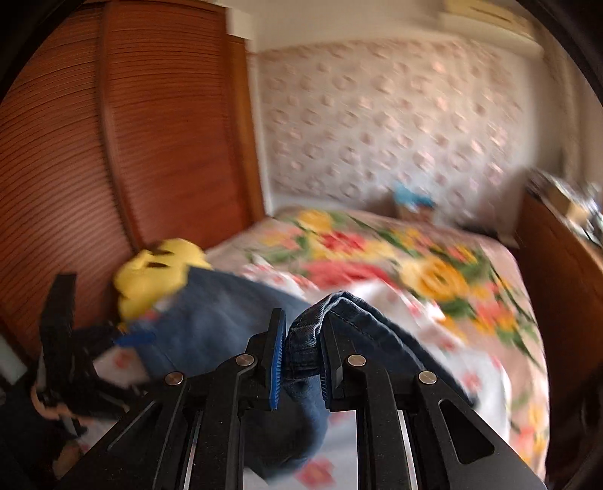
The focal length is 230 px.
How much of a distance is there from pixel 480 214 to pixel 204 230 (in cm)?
197.7

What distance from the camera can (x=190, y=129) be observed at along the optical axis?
84.5 centimetres

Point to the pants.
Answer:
(302,347)

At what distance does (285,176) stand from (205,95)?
1.305 meters

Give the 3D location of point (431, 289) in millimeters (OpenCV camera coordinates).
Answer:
(511, 115, 782)

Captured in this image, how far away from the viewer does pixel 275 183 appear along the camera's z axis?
86.28 inches

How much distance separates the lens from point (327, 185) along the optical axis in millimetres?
1972

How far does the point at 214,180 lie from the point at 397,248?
950mm

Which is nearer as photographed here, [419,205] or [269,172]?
[419,205]

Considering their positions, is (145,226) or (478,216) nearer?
(145,226)

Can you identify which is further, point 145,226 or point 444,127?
point 444,127

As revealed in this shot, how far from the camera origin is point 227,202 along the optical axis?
1.170 metres

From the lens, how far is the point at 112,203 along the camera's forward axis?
2.074 ft

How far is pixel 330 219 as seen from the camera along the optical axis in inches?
51.27

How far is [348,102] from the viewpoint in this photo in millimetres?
1507

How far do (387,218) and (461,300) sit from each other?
700 mm

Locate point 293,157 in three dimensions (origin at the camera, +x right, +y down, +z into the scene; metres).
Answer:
(-0.043, -0.922, 1.967)

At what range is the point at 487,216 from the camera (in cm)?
140.7
